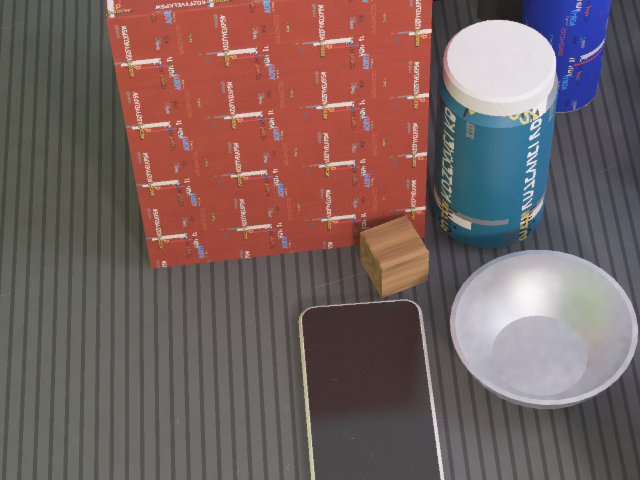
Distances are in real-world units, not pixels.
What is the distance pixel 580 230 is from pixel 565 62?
0.347ft

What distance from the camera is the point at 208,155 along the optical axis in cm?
97.2

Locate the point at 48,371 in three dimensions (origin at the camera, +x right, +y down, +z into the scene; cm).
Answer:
(-15.9, 7.7, 100.8)

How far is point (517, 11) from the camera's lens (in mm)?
1127

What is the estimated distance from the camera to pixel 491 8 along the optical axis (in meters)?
1.15

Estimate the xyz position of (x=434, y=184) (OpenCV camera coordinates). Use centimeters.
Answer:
(6.9, -3.4, 104.6)

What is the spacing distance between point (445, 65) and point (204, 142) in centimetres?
14.1

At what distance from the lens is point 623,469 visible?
3.146 feet

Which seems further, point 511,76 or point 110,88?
point 110,88

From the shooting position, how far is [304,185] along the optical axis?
1003 millimetres

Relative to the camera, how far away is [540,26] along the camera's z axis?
3.469 ft

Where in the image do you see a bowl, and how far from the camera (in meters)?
(543, 328), 1.012 meters

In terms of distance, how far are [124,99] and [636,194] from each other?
0.34m

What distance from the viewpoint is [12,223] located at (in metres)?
1.07

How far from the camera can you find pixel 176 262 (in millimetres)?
1048

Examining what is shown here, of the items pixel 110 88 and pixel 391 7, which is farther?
pixel 110 88

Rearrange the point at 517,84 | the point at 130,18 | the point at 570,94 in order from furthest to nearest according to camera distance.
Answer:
the point at 570,94 → the point at 517,84 → the point at 130,18

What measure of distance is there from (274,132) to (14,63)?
0.27 meters
